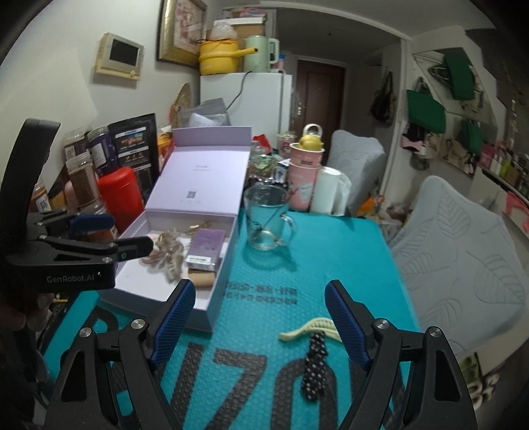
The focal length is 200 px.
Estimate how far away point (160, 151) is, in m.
0.615
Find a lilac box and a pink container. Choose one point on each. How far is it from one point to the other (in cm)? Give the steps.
Lilac box: at (199, 185), depth ≈ 43.9 cm
Pink container: at (302, 178), depth ≈ 49.0 cm
Gap in the image plane ≈ 24.3 cm
Depth gap = 49.0 - 43.9 = 5.1 cm
Total distance = √(gap in the image plane² + depth gap²) = √(24.3² + 5.1²) = 24.8 cm
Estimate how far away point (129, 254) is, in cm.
13.4
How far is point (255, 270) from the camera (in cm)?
36.0
